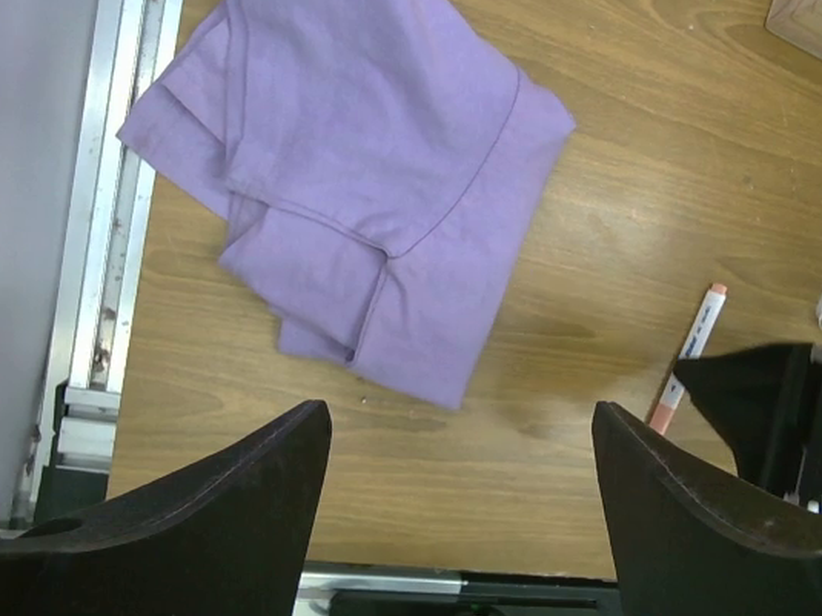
From the point of view of a person staring straight into this camera, is the orange-pink cap at (662, 417) toward their right or left? Answer in JSON. Answer: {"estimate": "left"}
To set a cup down as far from the orange-pink cap at (662, 417) as possible, which side of the image should it go on, right or left? Answer in JSON. Answer: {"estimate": "left"}
